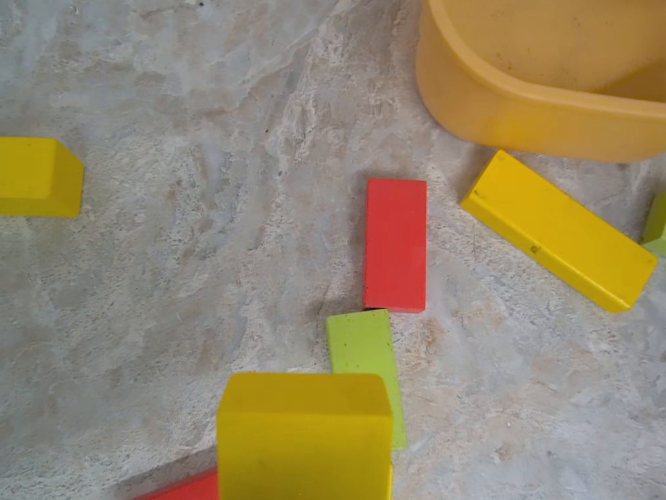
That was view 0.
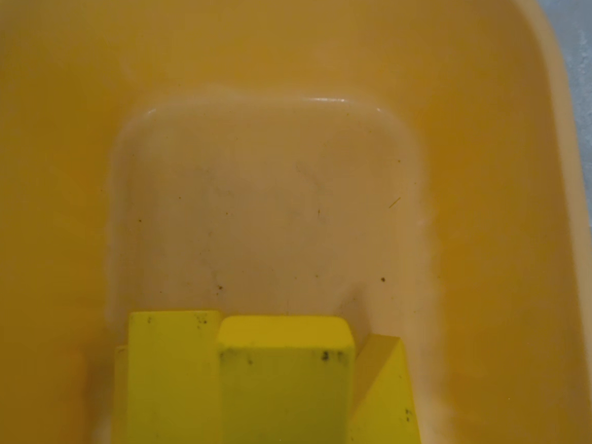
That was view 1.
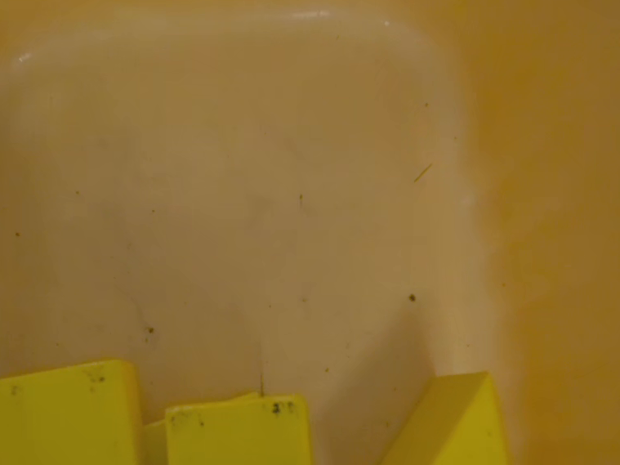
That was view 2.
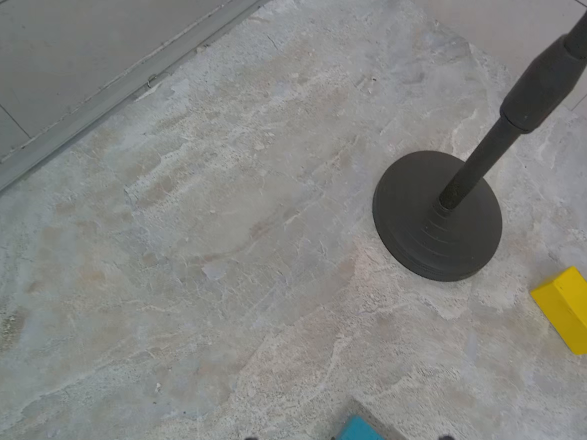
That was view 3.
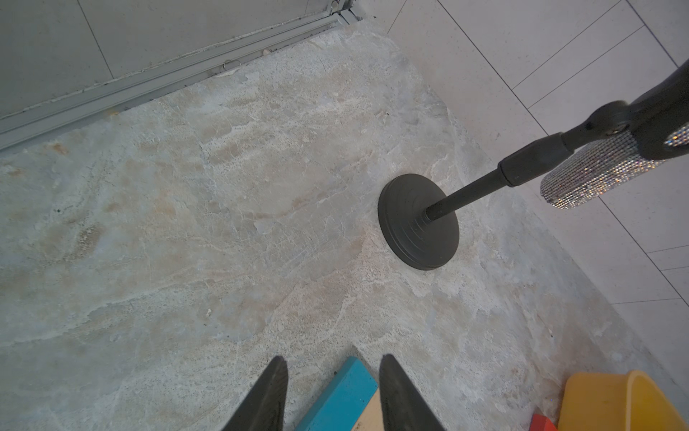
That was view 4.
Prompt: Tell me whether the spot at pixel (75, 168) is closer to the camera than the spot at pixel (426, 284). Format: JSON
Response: {"result": true}

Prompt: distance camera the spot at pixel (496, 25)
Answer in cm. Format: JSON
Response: {"result_cm": 33.2}

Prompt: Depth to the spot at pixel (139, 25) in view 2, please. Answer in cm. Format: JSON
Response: {"result_cm": 14.5}

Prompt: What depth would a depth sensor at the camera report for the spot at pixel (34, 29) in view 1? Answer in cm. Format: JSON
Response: {"result_cm": 9.5}

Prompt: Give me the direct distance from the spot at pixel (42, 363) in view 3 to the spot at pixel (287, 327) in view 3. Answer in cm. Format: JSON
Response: {"result_cm": 14.2}

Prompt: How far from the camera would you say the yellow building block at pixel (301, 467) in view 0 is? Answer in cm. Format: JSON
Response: {"result_cm": 7.5}

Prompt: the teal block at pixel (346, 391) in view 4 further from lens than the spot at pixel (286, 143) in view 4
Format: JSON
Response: {"result": false}

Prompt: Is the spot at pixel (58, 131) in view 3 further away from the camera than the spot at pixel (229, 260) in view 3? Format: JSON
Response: {"result": true}

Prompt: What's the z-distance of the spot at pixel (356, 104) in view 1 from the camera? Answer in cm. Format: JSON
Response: {"result_cm": 14.8}

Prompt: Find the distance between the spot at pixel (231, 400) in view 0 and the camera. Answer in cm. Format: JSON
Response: {"result_cm": 7.7}

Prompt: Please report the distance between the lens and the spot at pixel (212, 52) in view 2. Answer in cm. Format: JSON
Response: {"result_cm": 14.5}

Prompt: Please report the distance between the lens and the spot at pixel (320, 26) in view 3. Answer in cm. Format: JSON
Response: {"result_cm": 36.6}

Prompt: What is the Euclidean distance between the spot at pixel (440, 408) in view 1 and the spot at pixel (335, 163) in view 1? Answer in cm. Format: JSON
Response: {"result_cm": 9.9}

